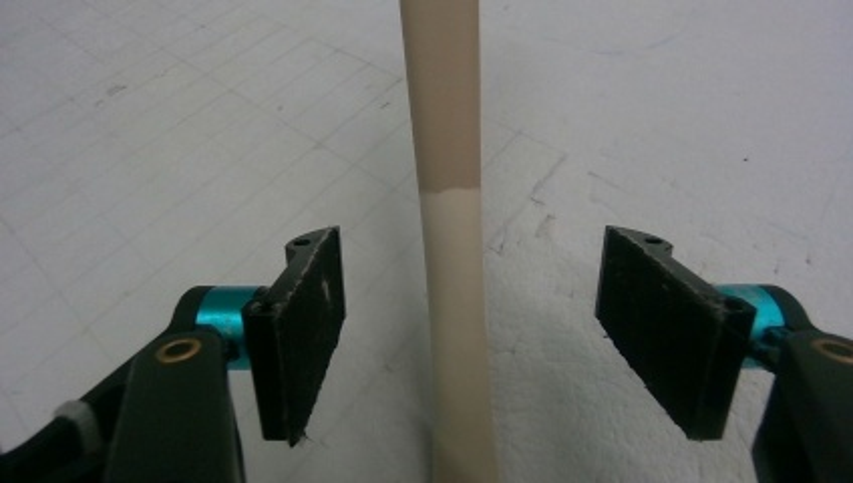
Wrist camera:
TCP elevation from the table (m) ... 0.017
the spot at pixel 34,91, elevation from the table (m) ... 0.000
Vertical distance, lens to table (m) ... 0.114
